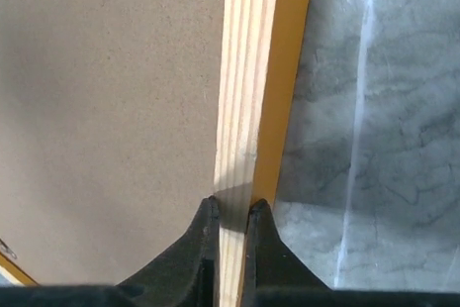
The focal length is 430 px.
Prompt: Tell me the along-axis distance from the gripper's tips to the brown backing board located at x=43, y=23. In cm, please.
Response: 8.0 cm

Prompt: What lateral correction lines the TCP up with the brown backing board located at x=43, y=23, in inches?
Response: left 3.4 in

